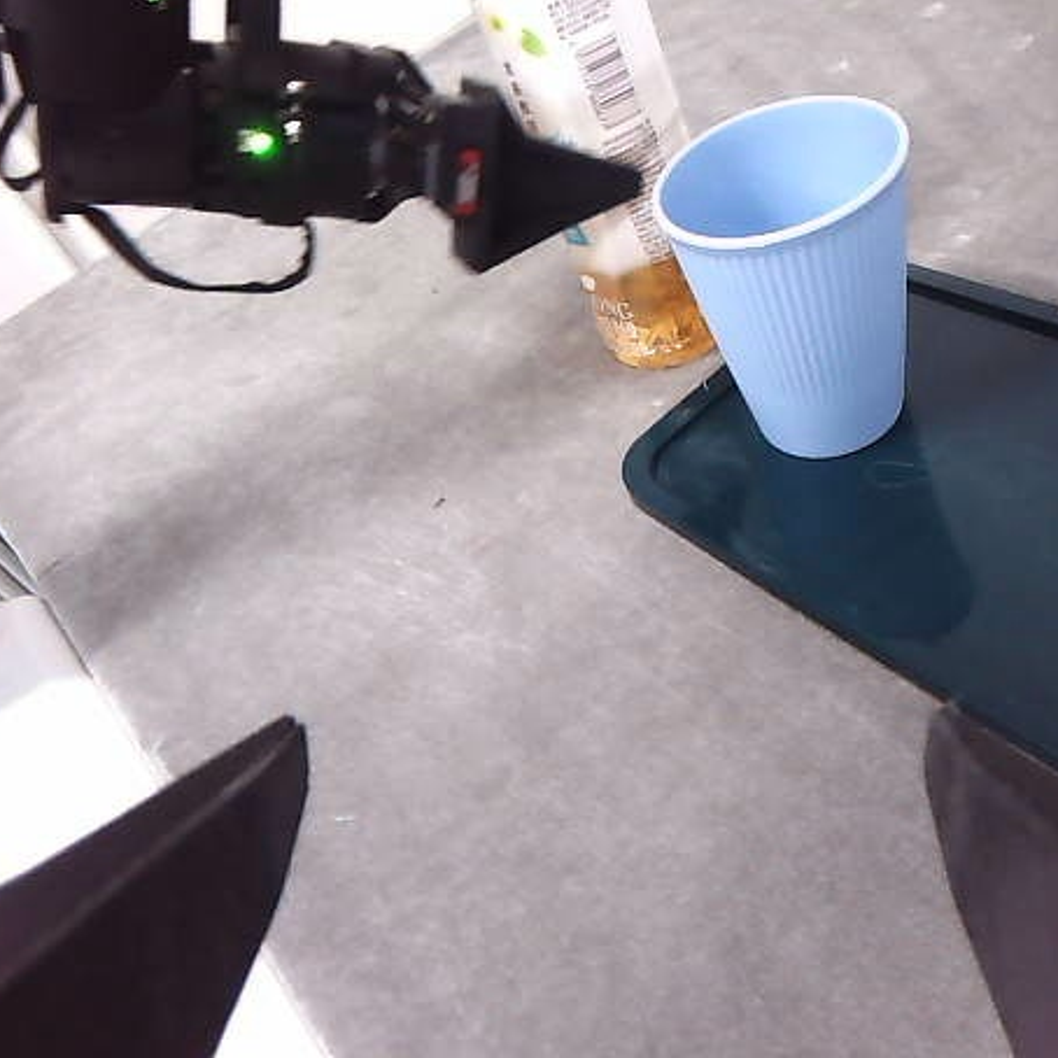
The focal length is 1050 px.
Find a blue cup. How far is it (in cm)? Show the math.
Position in the image: (779, 208)
Edges: (778, 448), (782, 103)
Span in pixels = sqrt((782 - 778)^2 + (448 - 103)^2) = 345 px
Actual span: about 12.2 cm
Distance from the camera = focal length * actual span / span in pixels = 1050 * 12.2 / 345 = 37.1 cm
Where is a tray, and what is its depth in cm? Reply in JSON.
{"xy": [961, 546], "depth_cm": 34.6}
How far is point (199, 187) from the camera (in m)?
0.35
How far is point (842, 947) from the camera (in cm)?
27.6
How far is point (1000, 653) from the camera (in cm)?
31.4
